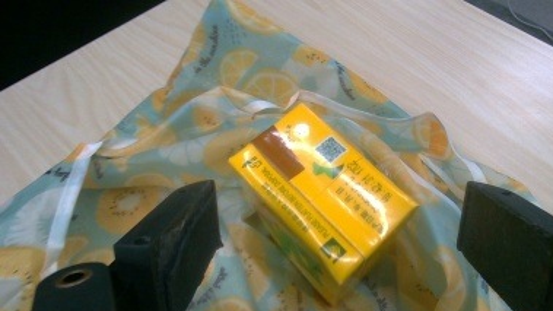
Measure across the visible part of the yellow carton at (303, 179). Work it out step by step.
Real size ≈ 6.5 cm
Opposite edges: (261, 134), (374, 254)
Size in the image = √((374 − 261)² + (254 − 134)²) = 165 px
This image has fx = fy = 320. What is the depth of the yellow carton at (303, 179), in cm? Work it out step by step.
Distance from the camera = focal length × real size / size in the image = 320 × 6.5 / 165 = 12.6 cm
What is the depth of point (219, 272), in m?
0.210
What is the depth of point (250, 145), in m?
0.131
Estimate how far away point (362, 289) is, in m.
0.199
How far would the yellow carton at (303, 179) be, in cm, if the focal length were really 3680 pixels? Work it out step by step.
Distance from the camera = focal length × real size / size in the image = 3680 × 6.5 / 165 = 145.0 cm
